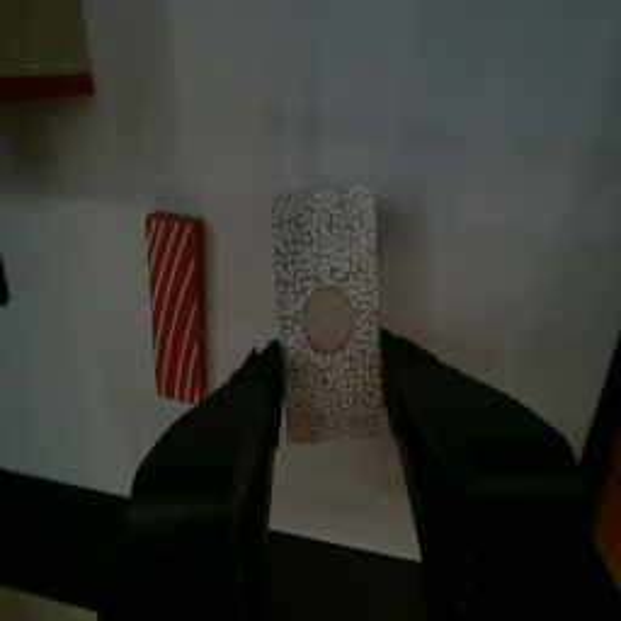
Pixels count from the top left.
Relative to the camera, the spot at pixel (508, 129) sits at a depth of 155 millimeters.
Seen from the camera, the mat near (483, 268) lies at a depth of 171 millimeters.
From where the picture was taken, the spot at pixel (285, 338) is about 135 millimeters away.
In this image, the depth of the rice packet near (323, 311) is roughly 132 millimeters.
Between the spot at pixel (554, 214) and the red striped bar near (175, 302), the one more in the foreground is the spot at pixel (554, 214).
